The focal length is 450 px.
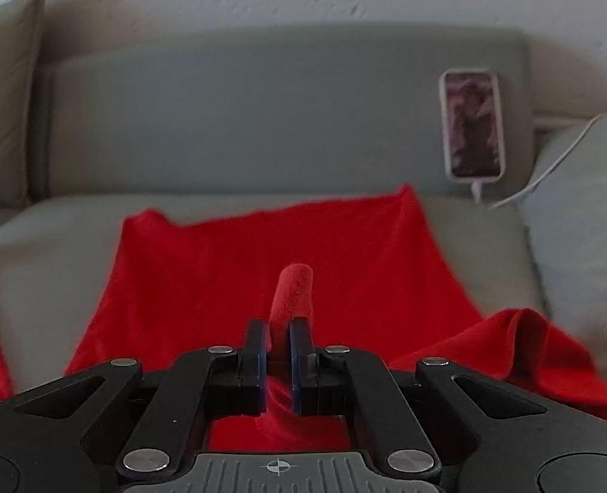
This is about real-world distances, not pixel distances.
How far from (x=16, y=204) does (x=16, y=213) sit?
2.05 inches

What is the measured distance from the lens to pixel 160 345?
14.74 inches

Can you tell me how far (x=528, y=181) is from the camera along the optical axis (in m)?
0.583

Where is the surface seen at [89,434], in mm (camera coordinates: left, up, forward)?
(34, -31, 62)

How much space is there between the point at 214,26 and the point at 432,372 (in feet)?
2.702

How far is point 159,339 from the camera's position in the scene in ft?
1.258

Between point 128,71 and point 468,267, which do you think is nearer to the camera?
point 468,267

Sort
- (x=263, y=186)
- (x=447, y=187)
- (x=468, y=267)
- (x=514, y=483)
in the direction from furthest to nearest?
(x=263, y=186)
(x=447, y=187)
(x=468, y=267)
(x=514, y=483)

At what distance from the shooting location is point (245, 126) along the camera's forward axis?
0.679 metres

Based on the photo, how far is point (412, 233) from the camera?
50.0 cm

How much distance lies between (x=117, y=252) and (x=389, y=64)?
0.462 m

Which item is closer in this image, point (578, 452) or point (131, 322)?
point (578, 452)

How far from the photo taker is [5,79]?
2.281 feet

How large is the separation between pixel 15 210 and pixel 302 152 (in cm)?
57.3

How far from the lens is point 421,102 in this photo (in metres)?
0.608

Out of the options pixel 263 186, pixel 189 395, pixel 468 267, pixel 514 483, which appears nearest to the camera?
pixel 514 483

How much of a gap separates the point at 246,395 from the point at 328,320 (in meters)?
0.316

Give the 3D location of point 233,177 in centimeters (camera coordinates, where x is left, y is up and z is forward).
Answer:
(11.1, 10.9, 69.5)

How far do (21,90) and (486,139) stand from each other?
843 millimetres

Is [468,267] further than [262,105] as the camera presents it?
No

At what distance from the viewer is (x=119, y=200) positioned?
685 mm

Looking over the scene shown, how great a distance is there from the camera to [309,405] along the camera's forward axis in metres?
0.095

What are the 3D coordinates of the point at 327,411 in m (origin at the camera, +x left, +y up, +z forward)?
(-0.006, -0.037, 0.095)
